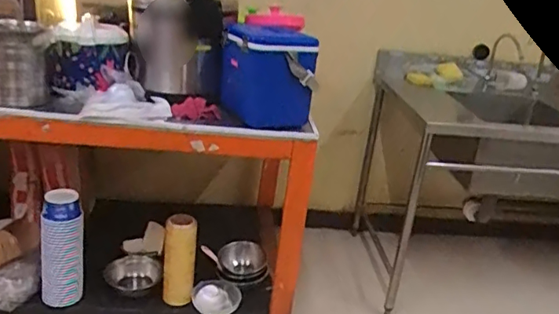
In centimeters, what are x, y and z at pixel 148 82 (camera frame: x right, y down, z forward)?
(-51.7, -29.3, 211.1)

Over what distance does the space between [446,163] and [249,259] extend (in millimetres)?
858

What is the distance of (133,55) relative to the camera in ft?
5.97

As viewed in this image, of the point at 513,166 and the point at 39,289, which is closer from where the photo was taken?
the point at 39,289

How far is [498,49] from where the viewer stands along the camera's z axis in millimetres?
2513

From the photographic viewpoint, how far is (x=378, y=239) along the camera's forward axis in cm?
263.4

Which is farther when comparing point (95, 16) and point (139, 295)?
point (95, 16)

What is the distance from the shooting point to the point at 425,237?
2.64 meters

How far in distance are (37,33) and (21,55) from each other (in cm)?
36.0

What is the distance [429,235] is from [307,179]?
1145 mm

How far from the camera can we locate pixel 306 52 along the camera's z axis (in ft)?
5.37

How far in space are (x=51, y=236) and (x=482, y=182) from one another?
5.339 feet

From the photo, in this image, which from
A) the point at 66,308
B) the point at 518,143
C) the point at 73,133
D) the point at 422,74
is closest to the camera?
the point at 73,133

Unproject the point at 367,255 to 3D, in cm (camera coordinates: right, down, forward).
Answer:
(42.4, 47.7, 258.5)

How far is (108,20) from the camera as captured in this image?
2167 millimetres

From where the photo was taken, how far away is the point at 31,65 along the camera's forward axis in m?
1.54

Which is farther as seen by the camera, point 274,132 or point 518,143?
point 518,143

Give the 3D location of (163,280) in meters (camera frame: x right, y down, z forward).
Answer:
(-0.398, 0.425, 1.837)

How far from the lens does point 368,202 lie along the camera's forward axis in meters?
2.79

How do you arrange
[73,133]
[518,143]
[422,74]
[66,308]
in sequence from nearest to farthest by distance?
[73,133] < [66,308] < [518,143] < [422,74]

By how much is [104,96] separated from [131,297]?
68.6cm

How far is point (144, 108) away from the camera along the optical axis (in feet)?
5.96

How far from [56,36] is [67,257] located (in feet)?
2.33
